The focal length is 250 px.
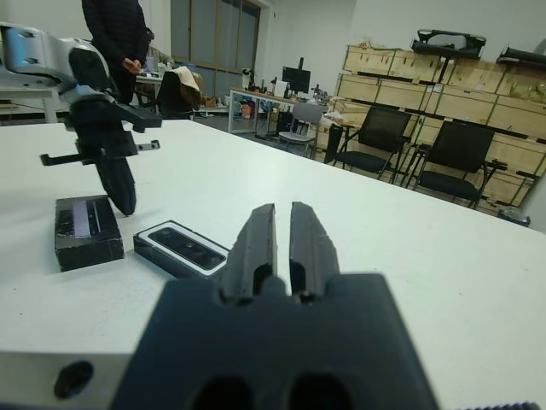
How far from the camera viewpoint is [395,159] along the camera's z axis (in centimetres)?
271.2

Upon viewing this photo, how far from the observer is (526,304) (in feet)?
1.024

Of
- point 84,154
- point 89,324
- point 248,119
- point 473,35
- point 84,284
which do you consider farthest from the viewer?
point 248,119

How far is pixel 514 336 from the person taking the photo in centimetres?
26.1

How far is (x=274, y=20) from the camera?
4.322 m

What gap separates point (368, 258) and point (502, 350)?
0.161 metres

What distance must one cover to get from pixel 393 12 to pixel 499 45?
1.108 m

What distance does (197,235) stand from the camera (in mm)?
282

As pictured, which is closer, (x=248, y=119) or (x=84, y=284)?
(x=84, y=284)

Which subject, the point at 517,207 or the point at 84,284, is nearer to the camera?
the point at 84,284

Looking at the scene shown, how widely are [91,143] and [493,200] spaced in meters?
2.984

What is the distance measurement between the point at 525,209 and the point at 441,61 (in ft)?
5.099

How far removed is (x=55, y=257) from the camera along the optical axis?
0.245 metres

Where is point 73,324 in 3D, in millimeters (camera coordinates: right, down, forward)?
(-159, 80, 191)

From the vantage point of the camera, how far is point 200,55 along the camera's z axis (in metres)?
4.265

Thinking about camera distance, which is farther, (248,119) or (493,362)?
(248,119)

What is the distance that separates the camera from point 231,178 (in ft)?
1.694

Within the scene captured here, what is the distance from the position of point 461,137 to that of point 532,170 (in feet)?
2.095

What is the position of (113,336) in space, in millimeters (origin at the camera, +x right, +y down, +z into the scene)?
(-126, 88, 189)

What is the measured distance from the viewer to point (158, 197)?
39.2 centimetres

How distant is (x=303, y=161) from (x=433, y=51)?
2474mm

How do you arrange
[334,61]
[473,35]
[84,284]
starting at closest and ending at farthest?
[84,284] < [473,35] < [334,61]

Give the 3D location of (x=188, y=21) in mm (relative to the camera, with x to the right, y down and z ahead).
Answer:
(-1474, -3105, 3945)
